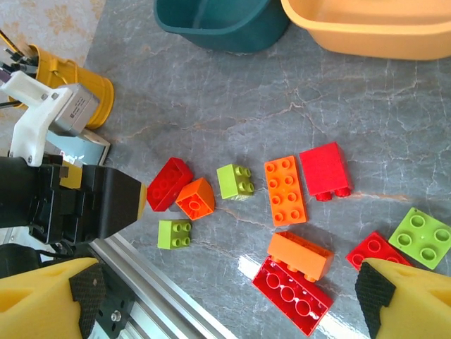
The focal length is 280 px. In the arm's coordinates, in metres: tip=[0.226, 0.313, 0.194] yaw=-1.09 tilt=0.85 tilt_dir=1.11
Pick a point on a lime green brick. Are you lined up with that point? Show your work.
Lime green brick: pixel (421, 236)
Spot straight below the gripper: (342, 241)
Error right in the picture ≈ 0.057 m
Error up in the picture ≈ 0.005 m
Picture right, in the arm's axes = (cos(yaw), sin(yaw)) = (cos(-1.09), sin(-1.09)) = (0.462, -0.887)
Picture up, in the arm's axes = (-sin(yaw), cos(yaw)) = (0.887, 0.462)
Move = error right * picture right + error up * picture up = 0.057 * (0.462, -0.887) + 0.005 * (0.887, 0.462) = (0.031, -0.048) m
Goal = tip + move = (0.226, 0.313) + (0.031, -0.048) = (0.257, 0.265) m
Distance to move = sqrt(0.031^2 + (-0.048)^2) = 0.057 m
Lined up (within 0.02 m)? 0.057 >= 0.02, so no
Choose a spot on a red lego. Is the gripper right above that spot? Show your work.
Red lego: pixel (326, 174)
Spot straight below the gripper: (342, 241)
Error right in the picture ≈ -0.001 m
Error up in the picture ≈ 0.054 m
Picture right, in the arm's axes = (cos(yaw), sin(yaw)) = (cos(-1.09), sin(-1.09)) = (0.462, -0.887)
Picture up, in the arm's axes = (-sin(yaw), cos(yaw)) = (0.887, 0.462)
Move = error right * picture right + error up * picture up = -0.001 * (0.462, -0.887) + 0.054 * (0.887, 0.462) = (0.047, 0.026) m
Goal = tip + move = (0.226, 0.313) + (0.047, 0.026) = (0.273, 0.339) m
Distance to move = sqrt(0.047^2 + 0.026^2) = 0.054 m
Lined up (within 0.02 m)? 0.054 >= 0.02, so no
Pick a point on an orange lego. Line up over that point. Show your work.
Orange lego: pixel (289, 210)
Spot straight below the gripper: (342, 241)
Error right in the picture ≈ -0.043 m
Error up in the picture ≈ 0.027 m
Picture right, in the arm's axes = (cos(yaw), sin(yaw)) = (cos(-1.09), sin(-1.09)) = (0.462, -0.887)
Picture up, in the arm's axes = (-sin(yaw), cos(yaw)) = (0.887, 0.462)
Move = error right * picture right + error up * picture up = -0.043 * (0.462, -0.887) + 0.027 * (0.887, 0.462) = (0.004, 0.051) m
Goal = tip + move = (0.226, 0.313) + (0.004, 0.051) = (0.230, 0.364) m
Distance to move = sqrt(0.004^2 + 0.051^2) = 0.051 m
Lined up before the move (within 0.02 m)? 0.051 >= 0.02, so no
